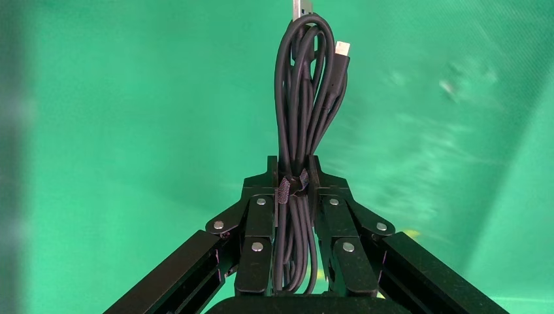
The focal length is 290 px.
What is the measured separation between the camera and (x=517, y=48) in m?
0.186

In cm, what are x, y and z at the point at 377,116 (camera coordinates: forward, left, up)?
(21.6, -7.6, 3.3)

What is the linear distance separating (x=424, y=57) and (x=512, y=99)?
0.065 meters

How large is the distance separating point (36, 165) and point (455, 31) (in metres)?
0.412

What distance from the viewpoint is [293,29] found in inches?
5.28

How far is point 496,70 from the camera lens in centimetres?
19.1

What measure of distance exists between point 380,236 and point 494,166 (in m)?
0.159

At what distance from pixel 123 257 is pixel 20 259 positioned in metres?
0.155

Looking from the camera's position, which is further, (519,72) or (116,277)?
(116,277)

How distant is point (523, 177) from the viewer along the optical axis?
20.1 cm

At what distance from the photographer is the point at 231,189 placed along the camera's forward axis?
259 millimetres

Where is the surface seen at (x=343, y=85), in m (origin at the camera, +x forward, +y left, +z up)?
(0.144, -0.033, 0.038)

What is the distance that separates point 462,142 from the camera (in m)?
0.206

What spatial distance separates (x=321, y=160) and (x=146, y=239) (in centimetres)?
20.2

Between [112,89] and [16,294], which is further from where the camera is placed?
[16,294]

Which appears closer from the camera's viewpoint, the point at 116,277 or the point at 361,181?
the point at 361,181

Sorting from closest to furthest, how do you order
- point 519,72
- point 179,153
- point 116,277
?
point 519,72, point 179,153, point 116,277

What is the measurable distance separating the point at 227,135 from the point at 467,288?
8.00 inches

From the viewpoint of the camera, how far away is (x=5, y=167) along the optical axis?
31.9 cm

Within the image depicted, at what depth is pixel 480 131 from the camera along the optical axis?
0.660 ft

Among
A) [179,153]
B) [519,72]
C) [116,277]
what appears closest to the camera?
[519,72]

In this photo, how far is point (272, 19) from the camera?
21.9 centimetres

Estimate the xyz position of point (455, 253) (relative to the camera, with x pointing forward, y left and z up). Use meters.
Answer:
(0.224, -0.142, -0.074)
